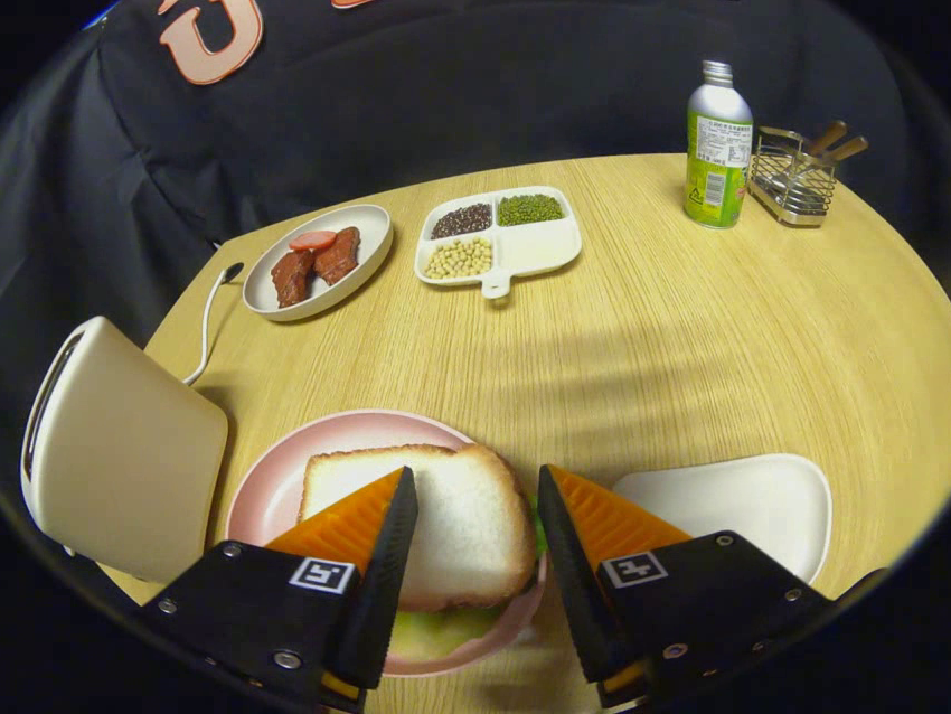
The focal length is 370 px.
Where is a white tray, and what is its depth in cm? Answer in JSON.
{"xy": [540, 245], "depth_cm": 32.5}
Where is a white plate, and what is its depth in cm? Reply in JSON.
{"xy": [367, 217], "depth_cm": 44.0}
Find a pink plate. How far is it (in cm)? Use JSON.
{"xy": [263, 514], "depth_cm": 17.8}
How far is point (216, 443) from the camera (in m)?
0.228
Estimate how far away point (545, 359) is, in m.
0.250
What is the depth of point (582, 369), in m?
0.236
